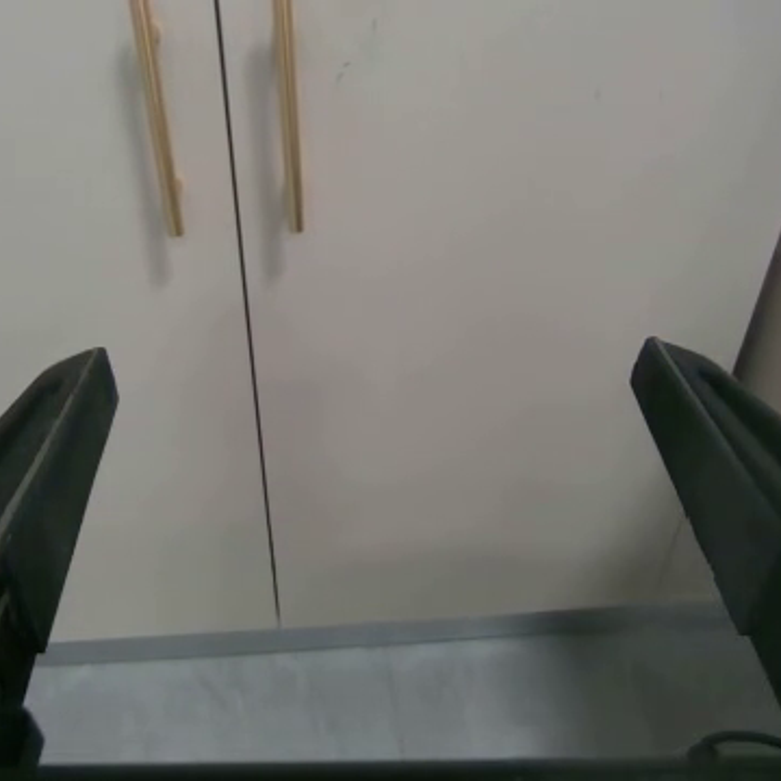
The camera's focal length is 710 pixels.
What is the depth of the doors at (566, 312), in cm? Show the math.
True span ≈ 39.4 cm
Opposite edges: (252, 312), (749, 312)
Span in the image = 749 - 252 = 497 px
Distance from the camera = focal length * true span / span in the image = 710 * 39.4 / 497 = 56.3 cm
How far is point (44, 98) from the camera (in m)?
0.435
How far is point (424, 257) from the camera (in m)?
0.514
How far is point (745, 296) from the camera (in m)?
0.555
